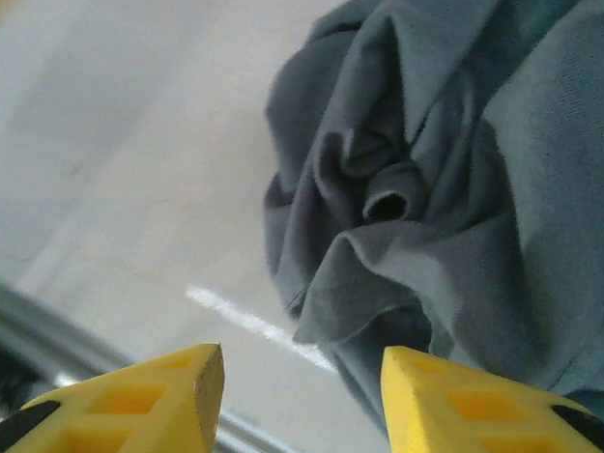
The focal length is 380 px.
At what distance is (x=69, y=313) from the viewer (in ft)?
0.824

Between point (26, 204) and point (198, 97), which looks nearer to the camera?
point (198, 97)

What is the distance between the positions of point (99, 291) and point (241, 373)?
0.108 meters

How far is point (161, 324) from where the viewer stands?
237mm

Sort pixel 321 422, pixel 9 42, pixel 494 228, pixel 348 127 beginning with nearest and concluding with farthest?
pixel 494 228
pixel 348 127
pixel 321 422
pixel 9 42

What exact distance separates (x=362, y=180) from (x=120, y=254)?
6.72 inches

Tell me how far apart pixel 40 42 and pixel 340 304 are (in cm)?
26.2

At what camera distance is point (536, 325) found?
106 millimetres

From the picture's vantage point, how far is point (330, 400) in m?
0.217

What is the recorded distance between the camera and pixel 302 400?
22.1 centimetres

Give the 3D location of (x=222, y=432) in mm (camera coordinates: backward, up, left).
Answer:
(-229, -126, 48)

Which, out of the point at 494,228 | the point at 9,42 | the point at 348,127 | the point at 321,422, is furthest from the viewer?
the point at 9,42

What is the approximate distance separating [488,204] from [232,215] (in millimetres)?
144

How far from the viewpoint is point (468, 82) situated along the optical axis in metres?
0.124

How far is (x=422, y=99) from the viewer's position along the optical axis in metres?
0.124

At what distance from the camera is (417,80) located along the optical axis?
0.123m

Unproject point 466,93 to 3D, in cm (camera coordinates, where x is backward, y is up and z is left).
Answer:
(-12.4, 4.4, -5.4)

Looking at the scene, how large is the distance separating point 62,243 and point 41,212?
0.026 metres

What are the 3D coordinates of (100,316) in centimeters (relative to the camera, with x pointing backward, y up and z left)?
(-24.6, -5.9, 13.3)

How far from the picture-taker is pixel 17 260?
258 millimetres

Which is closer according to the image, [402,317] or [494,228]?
[494,228]

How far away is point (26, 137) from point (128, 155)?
7.9 cm

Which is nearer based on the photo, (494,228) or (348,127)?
(494,228)
